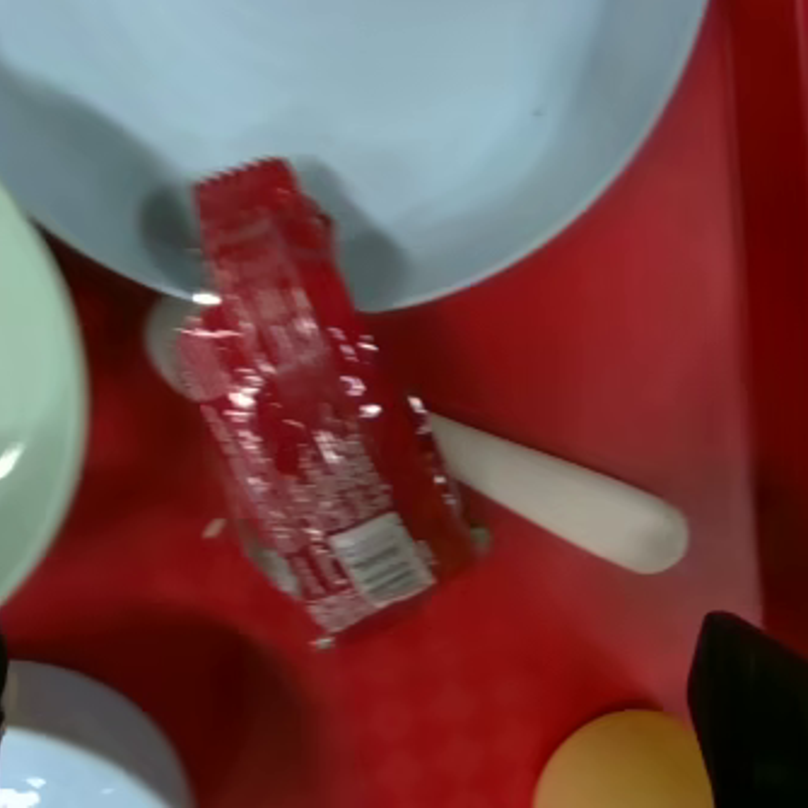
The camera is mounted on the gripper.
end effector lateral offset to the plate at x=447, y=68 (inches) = 1 right
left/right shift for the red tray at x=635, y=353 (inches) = 3 right
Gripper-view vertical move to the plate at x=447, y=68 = up
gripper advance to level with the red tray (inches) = 5
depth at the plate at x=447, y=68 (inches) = 8
